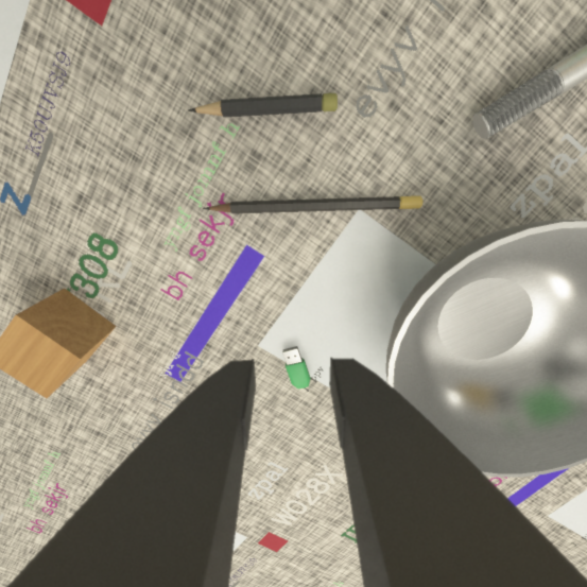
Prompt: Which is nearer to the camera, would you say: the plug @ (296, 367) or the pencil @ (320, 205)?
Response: The pencil

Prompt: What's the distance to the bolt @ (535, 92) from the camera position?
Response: 17.7 centimetres

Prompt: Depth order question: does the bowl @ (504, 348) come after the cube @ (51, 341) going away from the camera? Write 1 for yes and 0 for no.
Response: 1

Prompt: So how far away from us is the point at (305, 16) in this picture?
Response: 18.4 centimetres

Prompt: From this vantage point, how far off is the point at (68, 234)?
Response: 23.5 centimetres

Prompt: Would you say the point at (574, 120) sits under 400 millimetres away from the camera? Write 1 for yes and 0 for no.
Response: 1

